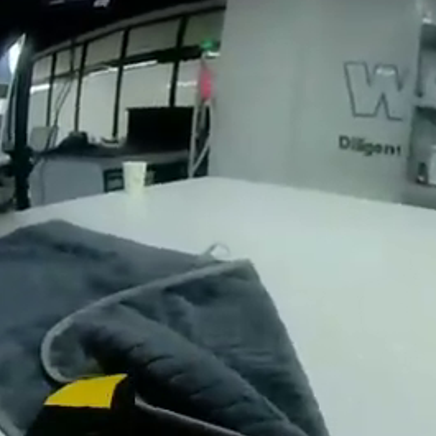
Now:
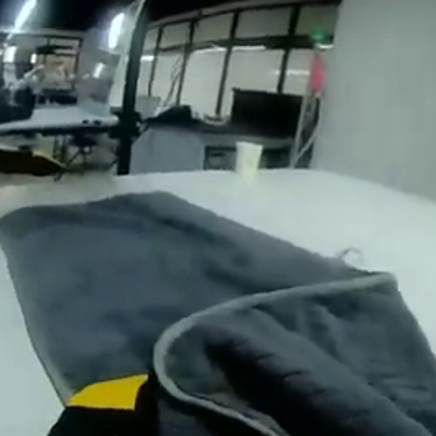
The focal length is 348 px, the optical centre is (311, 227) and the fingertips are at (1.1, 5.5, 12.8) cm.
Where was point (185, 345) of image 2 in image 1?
[65, 342]
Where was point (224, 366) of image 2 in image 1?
[97, 355]
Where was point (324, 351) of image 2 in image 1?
[180, 333]
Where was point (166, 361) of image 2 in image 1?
[51, 355]
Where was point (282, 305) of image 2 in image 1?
[142, 298]
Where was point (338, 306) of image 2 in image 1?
[194, 294]
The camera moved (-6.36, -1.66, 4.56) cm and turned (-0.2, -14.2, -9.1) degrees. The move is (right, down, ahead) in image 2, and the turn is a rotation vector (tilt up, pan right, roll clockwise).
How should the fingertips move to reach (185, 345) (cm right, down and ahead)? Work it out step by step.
In image 1: (65, 342)
Lens distortion: too large to triangulate
Depth ≈ 20.7 cm
Right of the camera ≈ -8.2 cm
Down from the camera ≈ 7.7 cm
Offset = (right, down, depth) - fingertips = (-8.2, 7.7, 20.7) - (1.1, 5.5, 12.8) = (-9.3, 2.2, 7.9) cm
Between the fingers? no
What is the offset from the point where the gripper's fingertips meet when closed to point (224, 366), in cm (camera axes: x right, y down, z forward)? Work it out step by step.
In image 1: (97, 355)
Lens distortion: too large to triangulate
Depth ≈ 19.6 cm
Right of the camera ≈ -5.3 cm
Down from the camera ≈ 8.5 cm
Offset = (right, down, depth) - fingertips = (-5.3, 8.5, 19.6) - (1.1, 5.5, 12.8) = (-6.4, 3.0, 6.8) cm
Between the fingers? no
